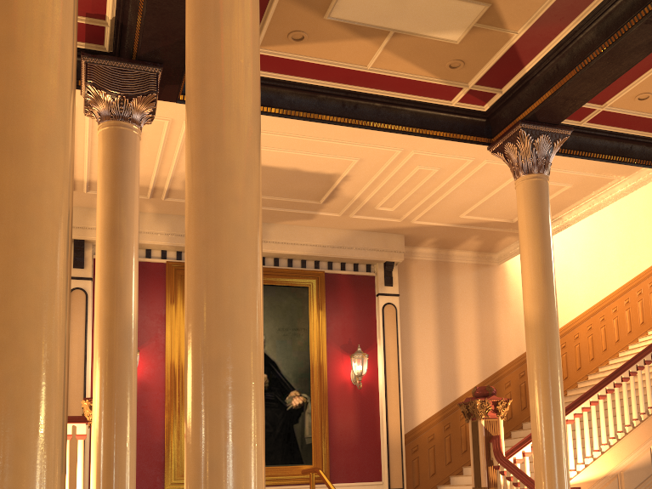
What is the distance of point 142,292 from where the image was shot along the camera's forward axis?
445 inches

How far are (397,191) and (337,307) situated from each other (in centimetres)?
239

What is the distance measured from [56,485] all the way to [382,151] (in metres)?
7.83

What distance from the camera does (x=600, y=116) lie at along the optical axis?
339 inches

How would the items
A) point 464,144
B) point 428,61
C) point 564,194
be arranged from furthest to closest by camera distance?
point 564,194
point 464,144
point 428,61

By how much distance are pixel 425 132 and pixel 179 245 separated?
463cm

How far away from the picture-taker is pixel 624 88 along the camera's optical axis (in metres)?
8.05

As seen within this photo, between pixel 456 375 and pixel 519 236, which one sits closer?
pixel 519 236

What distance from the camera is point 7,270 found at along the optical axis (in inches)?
86.3

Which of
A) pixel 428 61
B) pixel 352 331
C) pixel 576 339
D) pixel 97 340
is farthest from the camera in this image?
pixel 576 339

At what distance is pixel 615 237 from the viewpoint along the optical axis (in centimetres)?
1481

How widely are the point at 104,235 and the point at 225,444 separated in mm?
3808

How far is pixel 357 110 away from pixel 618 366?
811cm

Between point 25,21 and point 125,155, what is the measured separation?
430 centimetres

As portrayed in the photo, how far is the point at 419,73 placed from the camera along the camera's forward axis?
7701 millimetres

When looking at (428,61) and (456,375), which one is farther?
(456,375)

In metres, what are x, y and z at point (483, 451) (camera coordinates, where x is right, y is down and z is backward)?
(1.86, 2.37, -8.24)

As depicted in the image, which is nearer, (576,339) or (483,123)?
(483,123)

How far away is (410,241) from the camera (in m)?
12.9

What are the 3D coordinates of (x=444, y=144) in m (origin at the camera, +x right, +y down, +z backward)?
(1.45, -1.21, -9.46)

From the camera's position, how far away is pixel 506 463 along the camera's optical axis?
7.97 m

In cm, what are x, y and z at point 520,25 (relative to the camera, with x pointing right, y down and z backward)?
(172, -193, -699)

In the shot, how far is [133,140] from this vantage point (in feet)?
22.2
